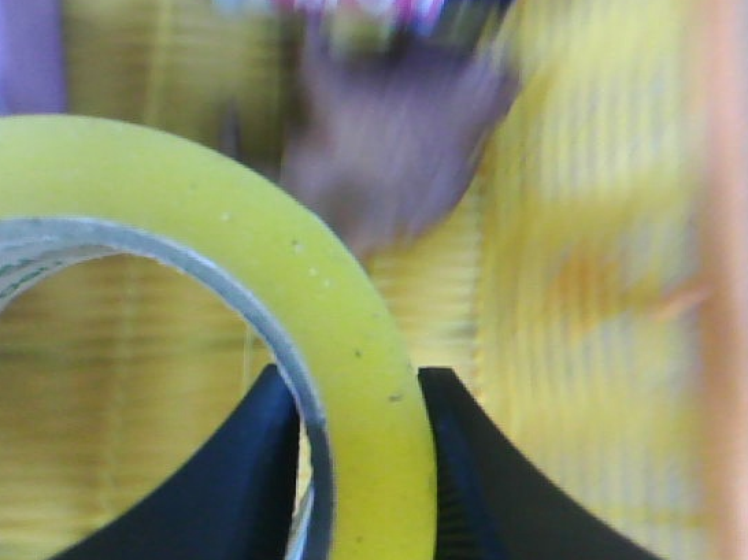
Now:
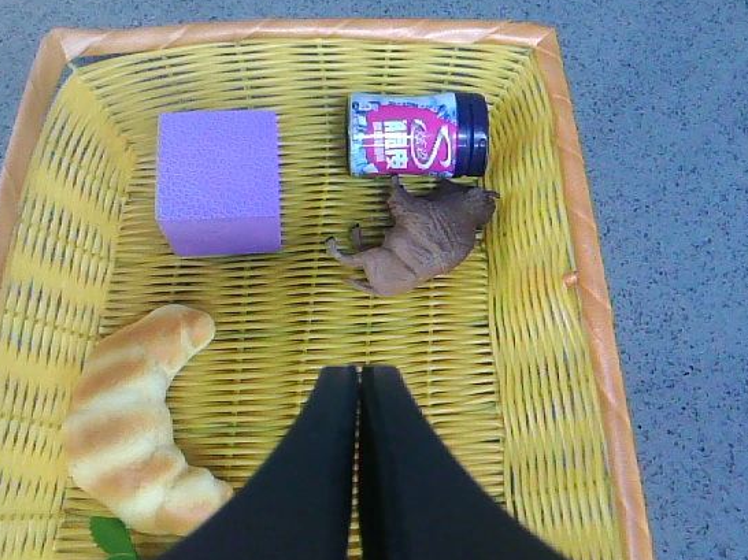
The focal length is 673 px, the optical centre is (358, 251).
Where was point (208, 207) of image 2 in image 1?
out of view
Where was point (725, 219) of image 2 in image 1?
out of view
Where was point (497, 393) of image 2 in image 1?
hidden
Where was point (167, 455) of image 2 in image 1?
out of view
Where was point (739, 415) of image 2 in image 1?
out of view
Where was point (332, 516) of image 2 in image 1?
on the gripper
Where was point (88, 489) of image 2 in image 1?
out of view
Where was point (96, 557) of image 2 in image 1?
out of view
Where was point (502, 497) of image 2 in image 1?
out of view
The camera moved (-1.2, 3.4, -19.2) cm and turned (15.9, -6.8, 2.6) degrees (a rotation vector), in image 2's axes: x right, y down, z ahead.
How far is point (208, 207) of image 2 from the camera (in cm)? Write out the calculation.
In image 1: out of view, so can't triangulate
Depth by eye ~ 33.5 cm
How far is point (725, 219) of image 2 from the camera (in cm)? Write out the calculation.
In image 1: out of view, so can't triangulate
Depth by eye ~ 40.7 cm
